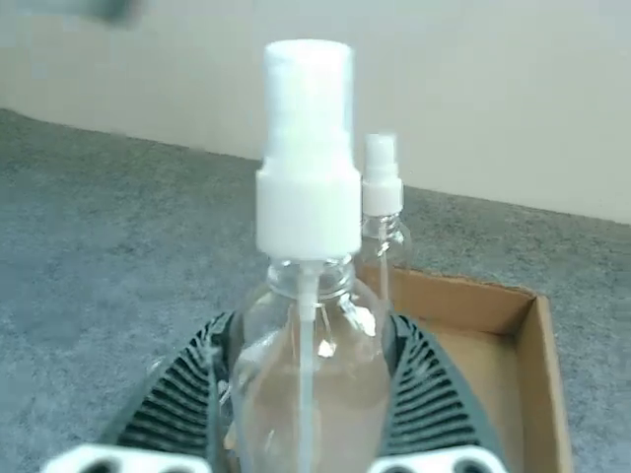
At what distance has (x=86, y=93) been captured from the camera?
572 millimetres

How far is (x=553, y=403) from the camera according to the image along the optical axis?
0.735ft

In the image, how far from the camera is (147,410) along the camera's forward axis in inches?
3.28

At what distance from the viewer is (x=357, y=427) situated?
0.10 meters

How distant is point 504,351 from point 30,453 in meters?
0.29

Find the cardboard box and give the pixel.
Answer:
(498, 330)

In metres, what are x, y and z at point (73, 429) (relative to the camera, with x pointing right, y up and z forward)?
(-0.145, -0.110, 0.254)

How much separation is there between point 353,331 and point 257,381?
0.080 ft

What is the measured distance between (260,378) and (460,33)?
0.39 meters

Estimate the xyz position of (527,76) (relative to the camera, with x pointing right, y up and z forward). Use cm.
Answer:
(17.8, 14.3, 39.6)

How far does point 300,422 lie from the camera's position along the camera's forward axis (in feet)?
0.32

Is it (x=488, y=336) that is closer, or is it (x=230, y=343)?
(x=230, y=343)

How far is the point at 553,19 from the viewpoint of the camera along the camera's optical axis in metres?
0.37

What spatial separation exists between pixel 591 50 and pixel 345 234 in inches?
15.26

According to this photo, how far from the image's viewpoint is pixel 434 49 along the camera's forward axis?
41.0cm

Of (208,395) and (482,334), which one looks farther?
(482,334)

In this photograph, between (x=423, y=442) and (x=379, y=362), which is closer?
(x=423, y=442)

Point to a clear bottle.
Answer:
(307, 385)

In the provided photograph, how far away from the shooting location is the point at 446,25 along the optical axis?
0.40 meters
